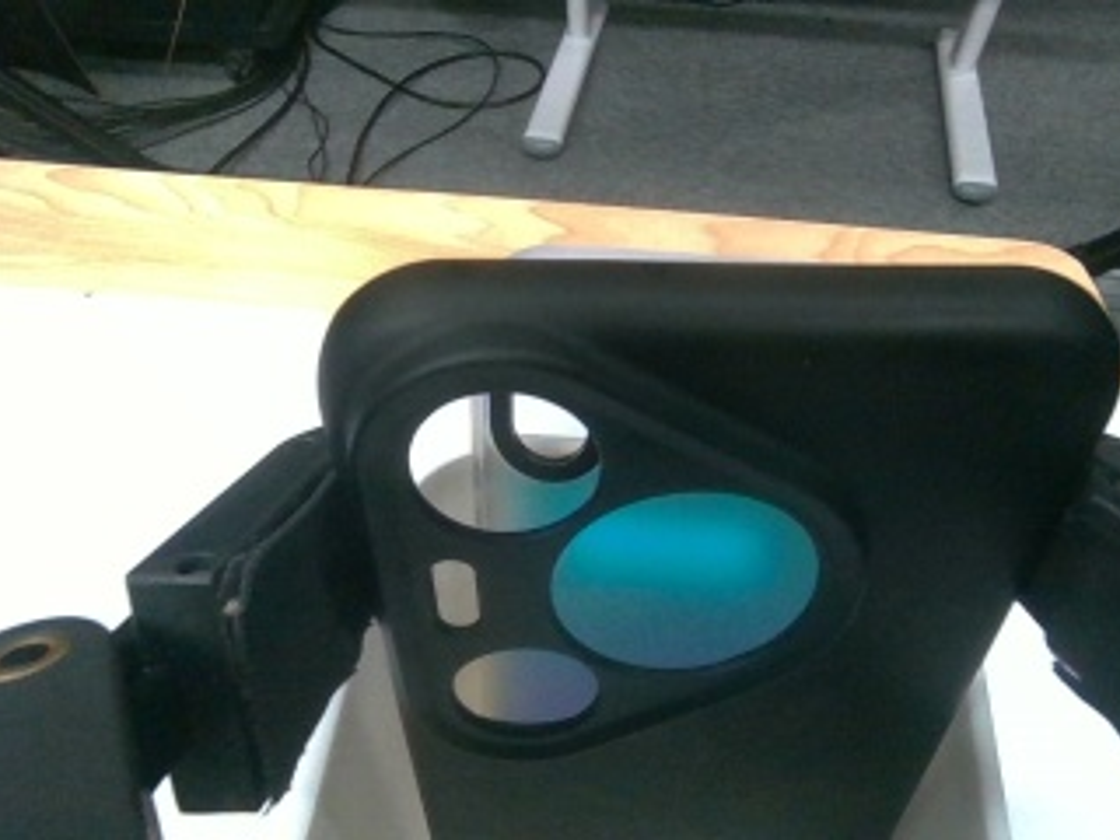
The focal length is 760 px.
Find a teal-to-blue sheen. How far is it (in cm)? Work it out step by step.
Position in the image: (684, 579)
Edge pixels: (554, 581), (817, 581)
Size in pixels = 817 - 554 = 263 px
Real size ≈ 2.8 cm
Distance = focal length * real size / size in pixels = 760 * 2.8 / 263 = 8.1 cm
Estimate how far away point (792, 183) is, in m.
1.335
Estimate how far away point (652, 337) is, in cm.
6.8
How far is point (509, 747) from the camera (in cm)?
9.2
